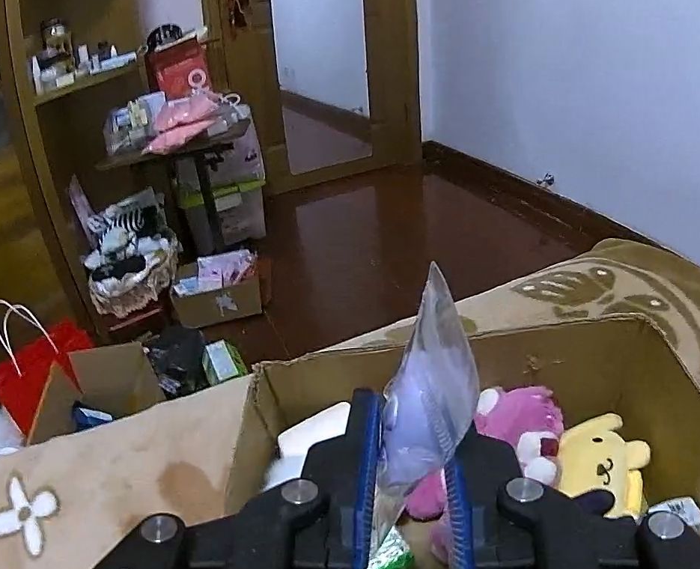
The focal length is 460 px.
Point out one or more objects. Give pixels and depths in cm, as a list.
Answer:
- cardboard box (693,397): 19.1 cm
- bagged lilac toy (426,394): 10.6 cm
- pink plush (519,413): 24.4 cm

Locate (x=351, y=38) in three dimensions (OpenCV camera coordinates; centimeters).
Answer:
(-2.0, -106.3, 180.4)

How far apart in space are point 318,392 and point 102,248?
3.547 ft

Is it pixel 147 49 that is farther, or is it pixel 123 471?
pixel 147 49

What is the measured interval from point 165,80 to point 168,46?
11.8 cm

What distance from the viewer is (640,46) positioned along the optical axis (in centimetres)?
97.9

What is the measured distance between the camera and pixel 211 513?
296 mm

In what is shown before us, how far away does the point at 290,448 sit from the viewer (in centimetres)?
24.8

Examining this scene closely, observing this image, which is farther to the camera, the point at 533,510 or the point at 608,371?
the point at 608,371

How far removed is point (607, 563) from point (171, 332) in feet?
3.650

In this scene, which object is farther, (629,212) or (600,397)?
(629,212)

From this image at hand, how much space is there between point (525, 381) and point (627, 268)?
12.18 inches

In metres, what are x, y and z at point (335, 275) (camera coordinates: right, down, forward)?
(-0.044, -0.026, 1.414)

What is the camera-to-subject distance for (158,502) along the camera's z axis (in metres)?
0.303

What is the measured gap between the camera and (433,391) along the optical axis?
105 millimetres

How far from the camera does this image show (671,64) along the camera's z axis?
0.909 meters

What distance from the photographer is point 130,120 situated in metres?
1.066

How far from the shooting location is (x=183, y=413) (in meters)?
0.384
